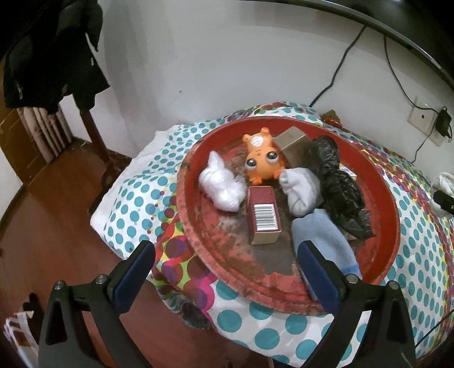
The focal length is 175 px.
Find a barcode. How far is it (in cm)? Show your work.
Position in the image: (263, 218)
Endpoints: (255, 219), (276, 215)
Apparent size = √((276 − 255)² + (219 − 215)²) = 21 px
Real size ≈ 2.2 cm
Distance = focal length × real size / apparent size = 175 × 2.2 / 21 = 18.3 cm
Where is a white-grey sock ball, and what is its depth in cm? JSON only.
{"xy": [300, 192], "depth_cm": 18.2}
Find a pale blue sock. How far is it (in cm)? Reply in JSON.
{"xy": [321, 237], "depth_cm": 15.4}
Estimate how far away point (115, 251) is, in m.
0.357
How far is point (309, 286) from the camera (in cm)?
14.8
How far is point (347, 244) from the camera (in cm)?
13.7
